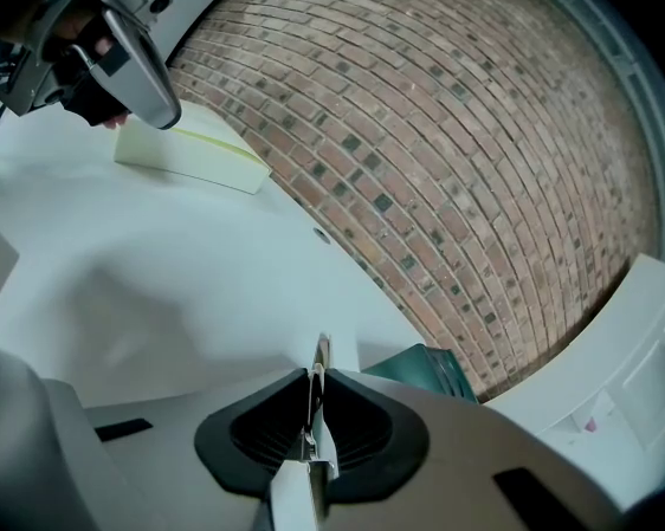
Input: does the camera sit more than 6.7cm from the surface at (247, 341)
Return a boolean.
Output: True
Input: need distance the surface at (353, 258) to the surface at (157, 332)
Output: Best guess: 50.2cm.
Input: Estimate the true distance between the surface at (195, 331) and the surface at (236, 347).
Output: They're about 3.1cm apart.
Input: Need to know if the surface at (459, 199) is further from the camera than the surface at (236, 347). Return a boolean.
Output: True
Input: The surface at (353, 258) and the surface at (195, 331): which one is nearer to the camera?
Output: The surface at (195, 331), I think.
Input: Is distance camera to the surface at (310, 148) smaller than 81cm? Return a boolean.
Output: True
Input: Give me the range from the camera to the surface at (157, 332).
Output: It's 7.5cm away.
